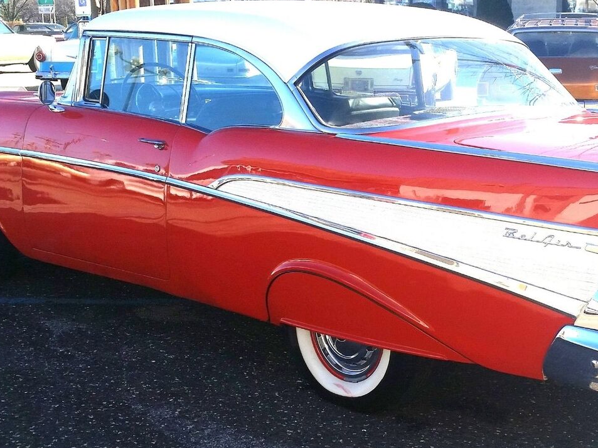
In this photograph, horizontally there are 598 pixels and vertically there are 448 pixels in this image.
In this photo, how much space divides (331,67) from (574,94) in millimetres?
9024

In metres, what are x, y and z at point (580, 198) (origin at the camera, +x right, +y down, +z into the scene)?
(0.87, -0.08, 3.09)

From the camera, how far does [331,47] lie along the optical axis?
166 inches

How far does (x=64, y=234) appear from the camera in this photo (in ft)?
17.1

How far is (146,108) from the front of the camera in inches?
191

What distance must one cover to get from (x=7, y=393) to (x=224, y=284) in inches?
40.6

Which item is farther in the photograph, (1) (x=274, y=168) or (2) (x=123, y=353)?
(2) (x=123, y=353)

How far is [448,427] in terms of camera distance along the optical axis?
3.97m

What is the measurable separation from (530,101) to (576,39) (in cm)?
928

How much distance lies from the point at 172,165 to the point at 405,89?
1066 mm

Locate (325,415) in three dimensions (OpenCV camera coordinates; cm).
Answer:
(11, 78, 412)

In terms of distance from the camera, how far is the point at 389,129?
4011 mm

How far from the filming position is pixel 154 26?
16.1 ft

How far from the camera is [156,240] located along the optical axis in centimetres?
461

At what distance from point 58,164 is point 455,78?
204cm

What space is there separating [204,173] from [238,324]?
1.25 m

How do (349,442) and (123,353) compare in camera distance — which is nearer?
(349,442)

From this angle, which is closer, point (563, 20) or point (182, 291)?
point (182, 291)

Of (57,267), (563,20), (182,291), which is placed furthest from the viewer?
(563,20)

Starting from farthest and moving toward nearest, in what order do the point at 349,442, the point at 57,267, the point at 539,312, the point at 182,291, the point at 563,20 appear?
1. the point at 563,20
2. the point at 57,267
3. the point at 182,291
4. the point at 349,442
5. the point at 539,312

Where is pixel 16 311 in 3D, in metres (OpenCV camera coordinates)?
(-1.52, 0.47, 5.58)

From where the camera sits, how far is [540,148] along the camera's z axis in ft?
12.0

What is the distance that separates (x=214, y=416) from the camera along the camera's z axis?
4126mm
